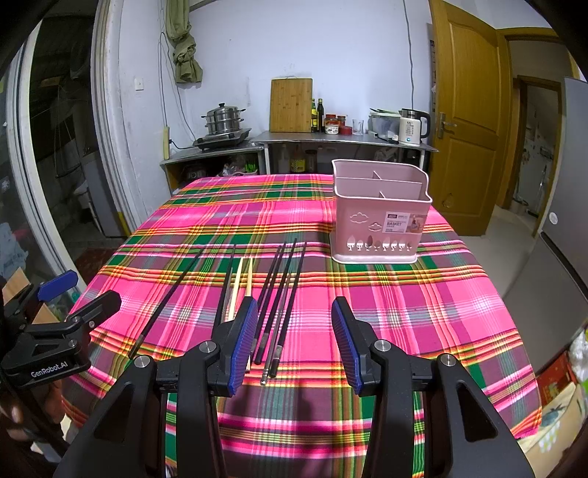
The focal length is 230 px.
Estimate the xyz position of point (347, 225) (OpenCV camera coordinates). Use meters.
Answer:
(0.077, -0.030, 0.317)

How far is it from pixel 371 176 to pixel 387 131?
1.318 m

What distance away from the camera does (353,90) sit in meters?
1.372

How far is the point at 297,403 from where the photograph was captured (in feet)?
0.597

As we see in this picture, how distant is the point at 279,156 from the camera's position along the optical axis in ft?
5.169

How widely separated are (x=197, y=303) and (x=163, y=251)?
6.76 inches

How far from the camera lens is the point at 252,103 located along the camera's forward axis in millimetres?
1496

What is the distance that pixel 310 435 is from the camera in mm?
154

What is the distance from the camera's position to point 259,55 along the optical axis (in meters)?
1.256

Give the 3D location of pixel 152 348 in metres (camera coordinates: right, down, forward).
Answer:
(-0.180, 0.130, 0.227)

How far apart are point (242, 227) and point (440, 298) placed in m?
0.383

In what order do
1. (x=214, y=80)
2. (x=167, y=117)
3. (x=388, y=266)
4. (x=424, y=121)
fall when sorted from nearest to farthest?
(x=388, y=266) < (x=424, y=121) < (x=167, y=117) < (x=214, y=80)

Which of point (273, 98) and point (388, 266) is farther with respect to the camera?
point (273, 98)

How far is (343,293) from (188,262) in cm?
26.6

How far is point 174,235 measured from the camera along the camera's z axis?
0.442m

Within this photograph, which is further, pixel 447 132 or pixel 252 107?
pixel 252 107

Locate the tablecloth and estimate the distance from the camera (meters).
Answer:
[404,302], 0.276 meters

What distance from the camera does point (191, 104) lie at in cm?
147.8
